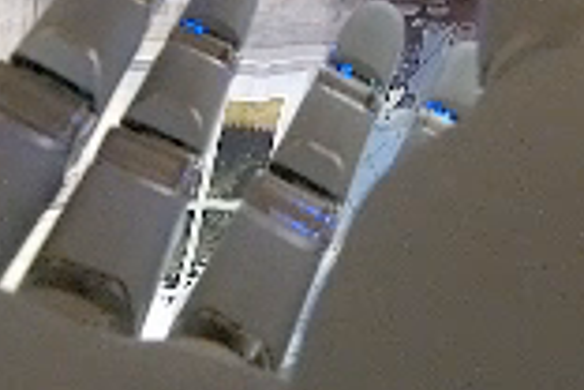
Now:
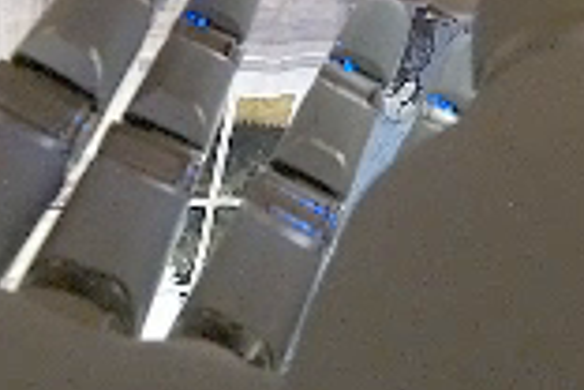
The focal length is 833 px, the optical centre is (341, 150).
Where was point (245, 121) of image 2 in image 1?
[233, 125]
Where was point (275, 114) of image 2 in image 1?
[264, 118]
